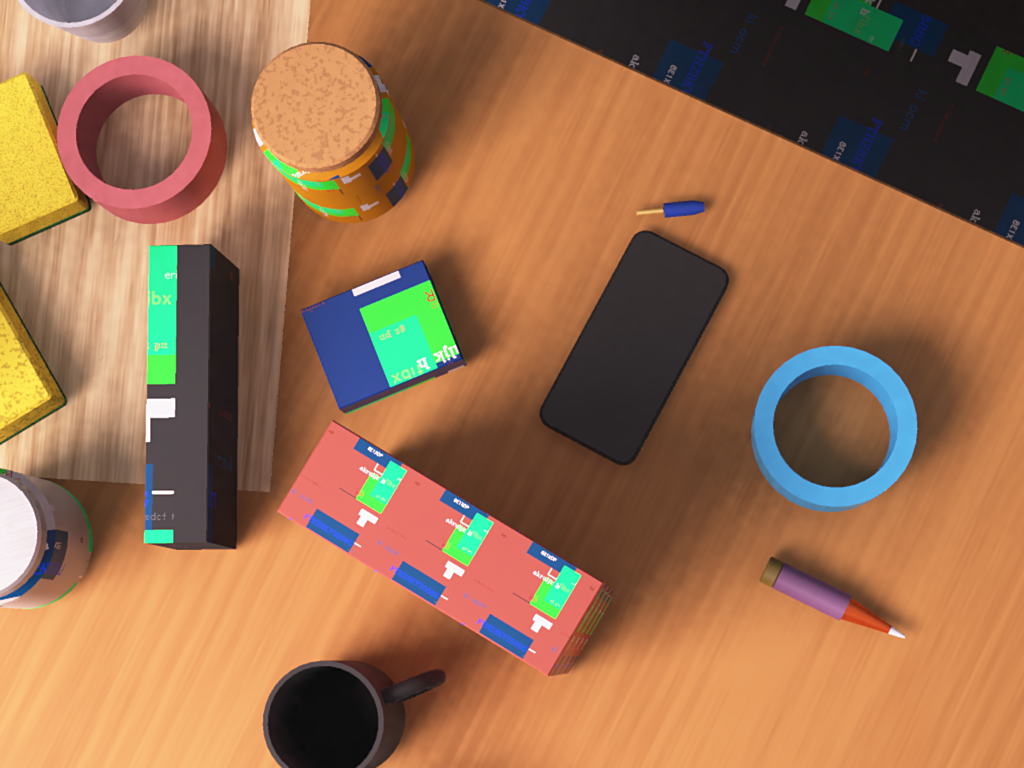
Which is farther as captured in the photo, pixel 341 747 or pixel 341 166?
pixel 341 747

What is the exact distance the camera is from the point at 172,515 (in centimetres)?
126.1

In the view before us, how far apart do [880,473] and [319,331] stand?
1.191ft

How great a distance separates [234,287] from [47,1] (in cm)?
22.7

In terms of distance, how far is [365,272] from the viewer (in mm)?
1359

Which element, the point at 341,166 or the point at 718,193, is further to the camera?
the point at 718,193

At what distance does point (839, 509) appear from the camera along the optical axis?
1296mm

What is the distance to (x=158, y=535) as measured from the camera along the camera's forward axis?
126.0 centimetres

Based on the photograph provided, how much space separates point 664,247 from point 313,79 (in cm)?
26.0

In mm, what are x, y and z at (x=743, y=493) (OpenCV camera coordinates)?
(147, 70, 1321)

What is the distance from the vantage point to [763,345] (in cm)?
133.3

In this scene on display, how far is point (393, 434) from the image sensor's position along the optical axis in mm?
1344

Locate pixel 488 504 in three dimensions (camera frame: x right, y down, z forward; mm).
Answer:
(-15, 77, 1333)

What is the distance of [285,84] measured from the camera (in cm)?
122.5

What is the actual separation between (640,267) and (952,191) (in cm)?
77.8

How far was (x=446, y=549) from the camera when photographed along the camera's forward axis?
112.4 cm
